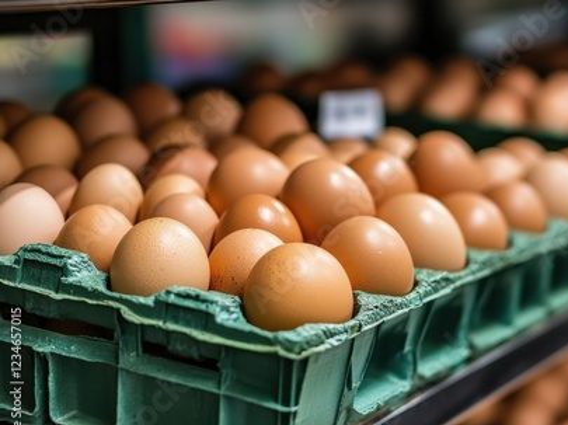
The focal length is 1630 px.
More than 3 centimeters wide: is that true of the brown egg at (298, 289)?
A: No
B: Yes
B
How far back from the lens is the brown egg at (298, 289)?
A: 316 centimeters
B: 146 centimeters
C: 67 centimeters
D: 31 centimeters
C
